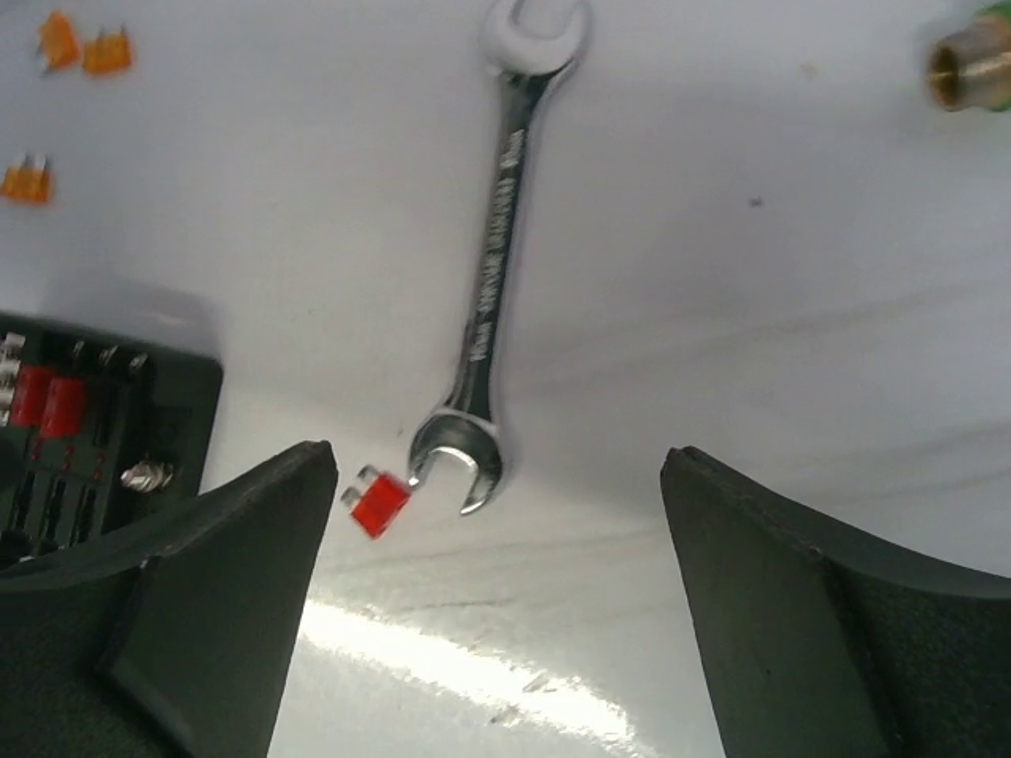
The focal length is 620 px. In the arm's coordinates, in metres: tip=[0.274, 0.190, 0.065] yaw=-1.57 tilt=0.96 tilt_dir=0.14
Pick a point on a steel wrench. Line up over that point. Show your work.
Steel wrench: at (462, 430)
Where the gripper would land: (525, 449)
Error right in the image ≈ -0.019 m
Error up in the image ≈ 0.006 m
Image right, in the arm's axes = (cos(yaw), sin(yaw)) = (cos(-1.57), sin(-1.57)) = (0.001, -1.000)
Image up, in the arm's axes = (-sin(yaw), cos(yaw)) = (1.000, 0.001)
Move = error right · image right + error up · image up = -0.019 · (0.001, -1.000) + 0.006 · (1.000, 0.001) = (0.006, 0.019) m
Goal = tip + move = (0.274, 0.190) + (0.006, 0.019) = (0.280, 0.209) m
Distance to move = √(0.006² + 0.019²) = 0.01992 m
Lined up to begin with (within 0.02 m)? 0.01992 < 0.02, so yes
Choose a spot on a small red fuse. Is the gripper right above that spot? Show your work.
Small red fuse: at (376, 496)
Where the gripper would land: (525, 449)
Error right in the image ≈ -0.050 m
Error up in the image ≈ -0.016 m
Image right, in the arm's axes = (cos(yaw), sin(yaw)) = (cos(-1.57), sin(-1.57)) = (0.001, -1.000)
Image up, in the arm's axes = (-sin(yaw), cos(yaw)) = (1.000, 0.001)
Move = error right · image right + error up · image up = -0.050 · (0.001, -1.000) + (-0.016) · (1.000, 0.001) = (-0.016, 0.050) m
Goal = tip + move = (0.274, 0.190) + (-0.016, 0.050) = (0.258, 0.240) m
Distance to move = √((-0.016)² + 0.050²) = 0.052 m
Lined up (within 0.02 m)? 0.052 ≥ 0.02, so no
